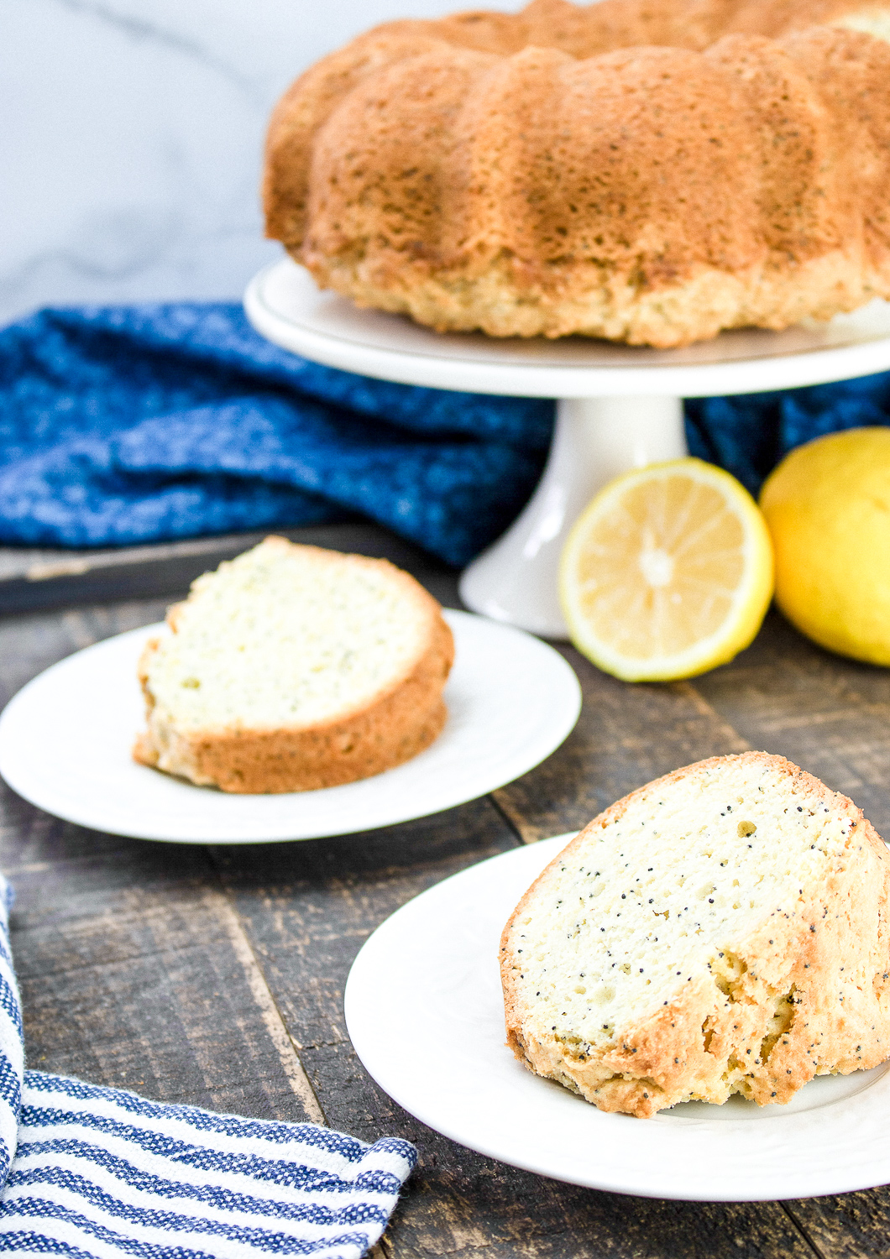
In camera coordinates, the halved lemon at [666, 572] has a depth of 24.4 inches.
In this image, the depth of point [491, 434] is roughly 28.8 inches.
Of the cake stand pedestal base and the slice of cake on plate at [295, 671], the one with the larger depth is the cake stand pedestal base.
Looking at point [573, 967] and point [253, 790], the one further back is point [253, 790].
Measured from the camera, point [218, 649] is 22.2 inches away.
